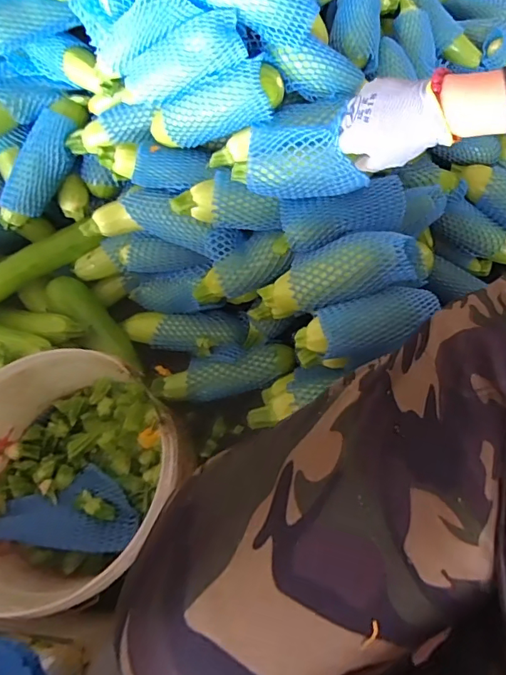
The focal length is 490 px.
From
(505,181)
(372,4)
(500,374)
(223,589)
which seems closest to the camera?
(223,589)

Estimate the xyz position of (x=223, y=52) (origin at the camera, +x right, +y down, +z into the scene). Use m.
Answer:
(-0.038, -0.358, 0.567)

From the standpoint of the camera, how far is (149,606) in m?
0.352

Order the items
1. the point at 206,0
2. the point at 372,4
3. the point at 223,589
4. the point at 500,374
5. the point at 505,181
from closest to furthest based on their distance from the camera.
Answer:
the point at 223,589
the point at 500,374
the point at 206,0
the point at 372,4
the point at 505,181

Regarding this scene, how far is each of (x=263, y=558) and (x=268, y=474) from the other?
0.172 feet

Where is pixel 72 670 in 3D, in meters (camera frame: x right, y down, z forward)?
(-0.154, 0.295, 0.558)

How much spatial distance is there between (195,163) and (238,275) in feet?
0.582

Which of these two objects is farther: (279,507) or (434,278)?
(434,278)

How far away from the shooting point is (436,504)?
13.59 inches

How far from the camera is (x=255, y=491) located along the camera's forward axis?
0.371 m

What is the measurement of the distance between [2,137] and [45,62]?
0.142 m

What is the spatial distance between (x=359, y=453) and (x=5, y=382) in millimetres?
468

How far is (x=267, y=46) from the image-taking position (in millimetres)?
589

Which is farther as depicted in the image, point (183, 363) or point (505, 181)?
point (183, 363)

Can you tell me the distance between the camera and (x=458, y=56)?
0.729 m

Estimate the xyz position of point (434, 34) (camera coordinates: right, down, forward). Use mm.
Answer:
(309, -518, 712)

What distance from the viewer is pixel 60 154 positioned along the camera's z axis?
779 mm

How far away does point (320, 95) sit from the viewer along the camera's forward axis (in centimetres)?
61.7

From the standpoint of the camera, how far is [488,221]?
0.726 m

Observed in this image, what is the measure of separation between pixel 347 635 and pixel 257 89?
56.1 cm

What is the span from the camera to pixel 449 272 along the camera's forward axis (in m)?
0.768

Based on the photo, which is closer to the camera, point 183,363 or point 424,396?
point 424,396

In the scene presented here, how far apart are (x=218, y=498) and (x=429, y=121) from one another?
1.160 feet
